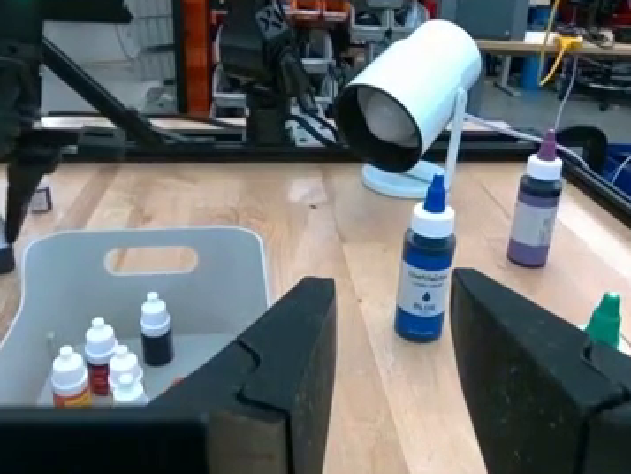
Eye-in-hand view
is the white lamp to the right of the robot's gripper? Yes.
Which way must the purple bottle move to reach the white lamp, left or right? left
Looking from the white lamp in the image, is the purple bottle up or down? down
